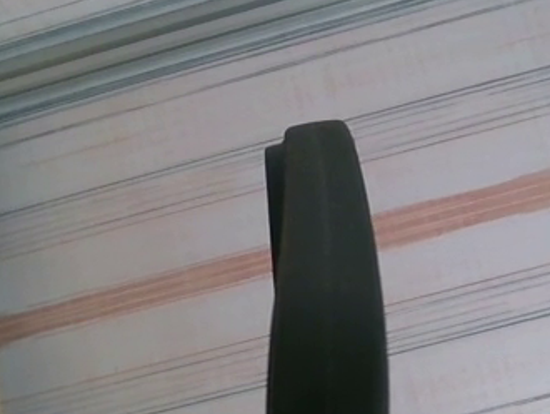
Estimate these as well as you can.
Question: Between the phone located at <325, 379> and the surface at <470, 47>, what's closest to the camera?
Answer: the phone located at <325, 379>

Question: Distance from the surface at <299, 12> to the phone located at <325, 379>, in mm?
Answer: approx. 663mm

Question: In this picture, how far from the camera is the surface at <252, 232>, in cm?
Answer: approx. 66.3cm

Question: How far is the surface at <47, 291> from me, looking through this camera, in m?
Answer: approx. 0.679m

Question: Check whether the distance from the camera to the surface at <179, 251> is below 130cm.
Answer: yes

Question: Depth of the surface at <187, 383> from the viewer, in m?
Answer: approx. 0.641m

